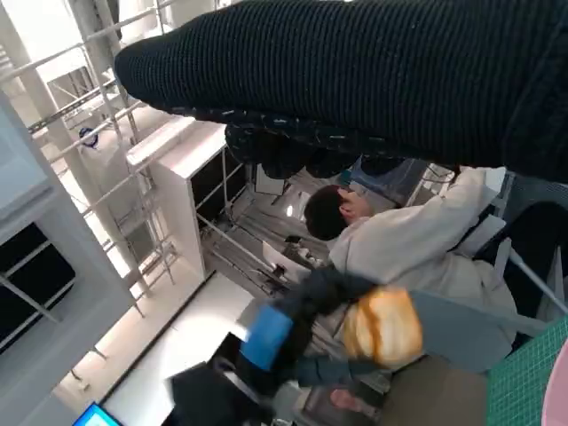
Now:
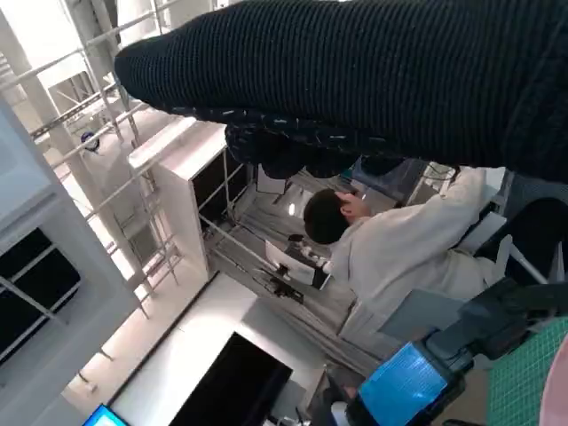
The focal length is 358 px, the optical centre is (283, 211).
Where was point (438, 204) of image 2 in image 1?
[438, 205]
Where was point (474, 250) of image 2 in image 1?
[473, 253]
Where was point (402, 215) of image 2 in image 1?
[401, 215]
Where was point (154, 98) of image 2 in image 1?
on the gripper
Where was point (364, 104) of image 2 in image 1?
on the gripper
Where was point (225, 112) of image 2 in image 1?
on the gripper
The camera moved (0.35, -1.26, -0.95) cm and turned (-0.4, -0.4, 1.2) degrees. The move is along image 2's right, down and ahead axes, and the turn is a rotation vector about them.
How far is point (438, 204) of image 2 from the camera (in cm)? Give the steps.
In image 1: (438, 205)
Lens distortion: small
Corrected for the turn = (438, 205) rotated by (0.4, 0.4, -1.2) degrees = (441, 199)
Parallax in y = 199 - 204 = -5 px, too small to triangulate
Depth ≈ 95.5 cm
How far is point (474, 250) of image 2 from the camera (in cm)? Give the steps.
In image 1: (473, 253)
Lens distortion: small
Corrected for the turn = (473, 253) rotated by (0.4, 0.4, -1.2) degrees = (477, 247)
Parallax in x = 477 - 474 = 3 px, too small to triangulate
Depth ≈ 113.4 cm
